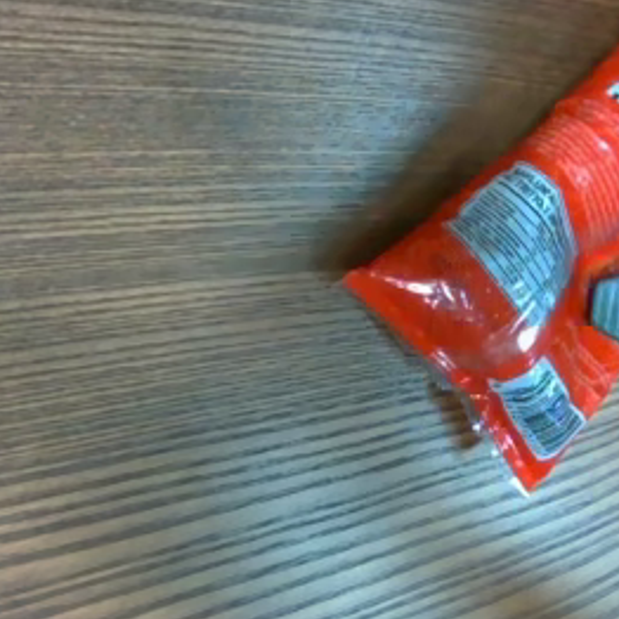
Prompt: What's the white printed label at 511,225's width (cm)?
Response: 3.8 centimeters.

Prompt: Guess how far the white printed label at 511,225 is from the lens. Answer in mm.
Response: 217 millimeters.

